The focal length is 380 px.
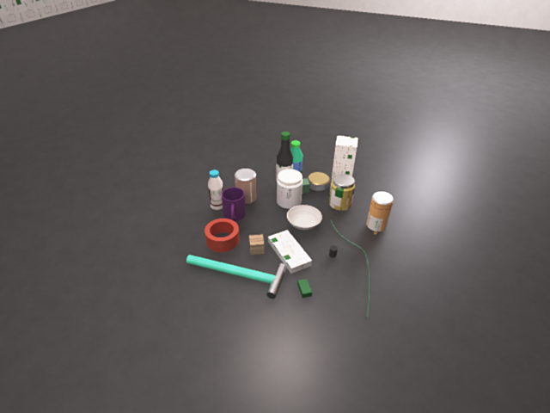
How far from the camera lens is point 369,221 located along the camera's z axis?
49.36 inches

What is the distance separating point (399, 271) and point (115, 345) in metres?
0.797

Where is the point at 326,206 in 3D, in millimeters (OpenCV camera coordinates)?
(184, 2, 1359)

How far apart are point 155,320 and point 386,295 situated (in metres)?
0.624

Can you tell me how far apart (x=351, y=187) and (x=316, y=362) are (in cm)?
60.7

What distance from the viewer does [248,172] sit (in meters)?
1.329

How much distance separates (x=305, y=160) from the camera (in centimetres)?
160.5

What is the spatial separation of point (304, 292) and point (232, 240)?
280mm

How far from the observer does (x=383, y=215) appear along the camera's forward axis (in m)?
1.209

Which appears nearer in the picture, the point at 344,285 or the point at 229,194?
the point at 344,285

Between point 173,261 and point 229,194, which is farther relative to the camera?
point 229,194

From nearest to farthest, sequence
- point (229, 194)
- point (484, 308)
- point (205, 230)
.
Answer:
point (484, 308)
point (205, 230)
point (229, 194)

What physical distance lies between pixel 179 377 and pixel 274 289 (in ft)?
1.050

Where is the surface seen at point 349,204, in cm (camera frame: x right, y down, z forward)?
(26.1, -0.8, 132.7)

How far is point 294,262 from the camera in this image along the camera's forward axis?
43.82 inches

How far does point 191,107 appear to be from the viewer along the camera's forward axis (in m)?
2.006

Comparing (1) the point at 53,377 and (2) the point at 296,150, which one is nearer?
(1) the point at 53,377

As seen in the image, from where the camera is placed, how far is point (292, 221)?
50.40 inches

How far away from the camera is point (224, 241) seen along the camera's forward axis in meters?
1.150

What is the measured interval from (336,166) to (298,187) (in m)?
0.162

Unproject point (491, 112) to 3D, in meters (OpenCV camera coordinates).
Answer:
(1.142, -0.497, 2.001)

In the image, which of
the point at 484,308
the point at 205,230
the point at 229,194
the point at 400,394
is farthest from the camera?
the point at 229,194

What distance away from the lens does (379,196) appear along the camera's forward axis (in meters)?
1.207
